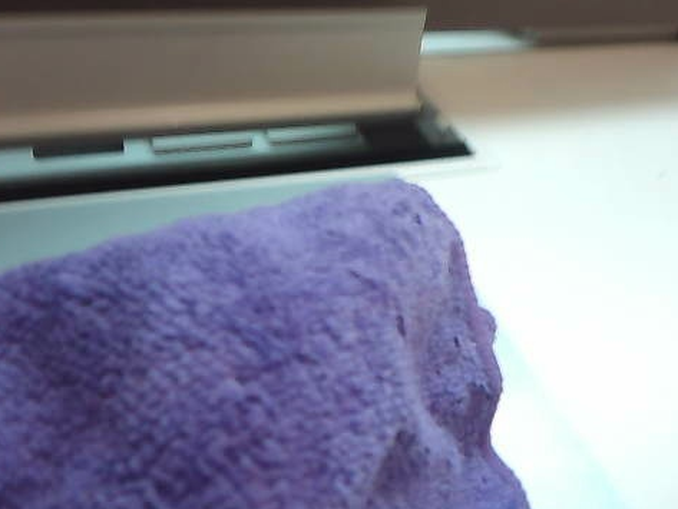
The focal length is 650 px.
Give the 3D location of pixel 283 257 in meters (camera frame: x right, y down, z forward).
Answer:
(-0.011, 0.001, 0.123)

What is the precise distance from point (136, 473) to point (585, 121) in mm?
470

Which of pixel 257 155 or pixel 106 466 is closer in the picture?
pixel 106 466

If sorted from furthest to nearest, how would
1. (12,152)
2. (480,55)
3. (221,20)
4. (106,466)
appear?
(480,55), (221,20), (12,152), (106,466)

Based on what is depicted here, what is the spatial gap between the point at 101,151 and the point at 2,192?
0.068m

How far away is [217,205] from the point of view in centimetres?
32.9

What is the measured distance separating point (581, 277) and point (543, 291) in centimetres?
2.8

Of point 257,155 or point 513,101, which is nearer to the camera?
point 257,155

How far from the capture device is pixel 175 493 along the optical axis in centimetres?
8.9

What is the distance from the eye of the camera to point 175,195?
1.088 ft

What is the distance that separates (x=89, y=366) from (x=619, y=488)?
0.736 feet

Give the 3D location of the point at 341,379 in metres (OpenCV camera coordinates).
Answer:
(0.000, 0.021, 0.107)

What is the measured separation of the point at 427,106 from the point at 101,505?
0.430 meters

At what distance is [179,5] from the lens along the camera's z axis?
1.464 ft

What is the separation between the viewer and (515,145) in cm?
45.1

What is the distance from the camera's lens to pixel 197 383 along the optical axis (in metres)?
0.098

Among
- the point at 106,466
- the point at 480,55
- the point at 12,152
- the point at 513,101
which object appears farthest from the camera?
the point at 480,55

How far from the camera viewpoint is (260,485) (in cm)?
9.1

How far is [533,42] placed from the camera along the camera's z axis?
594 mm

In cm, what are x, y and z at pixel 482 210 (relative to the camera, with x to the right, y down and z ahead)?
(8.6, -2.7, 38.9)

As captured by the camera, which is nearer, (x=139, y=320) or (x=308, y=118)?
(x=139, y=320)

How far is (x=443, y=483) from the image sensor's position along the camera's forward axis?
0.452 ft

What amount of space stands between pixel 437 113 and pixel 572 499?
0.314m
